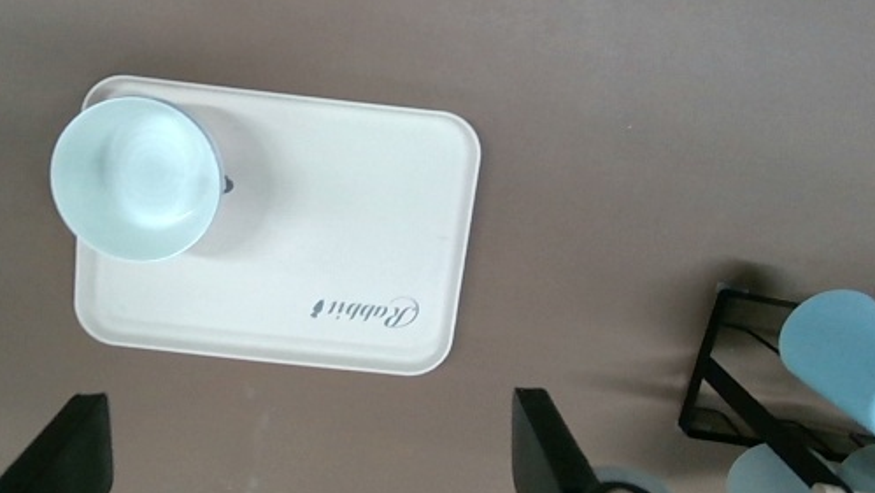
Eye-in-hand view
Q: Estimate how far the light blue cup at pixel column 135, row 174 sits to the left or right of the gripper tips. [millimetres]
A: left 159 millimetres
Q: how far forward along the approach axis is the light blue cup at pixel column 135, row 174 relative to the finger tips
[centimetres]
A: 35 centimetres
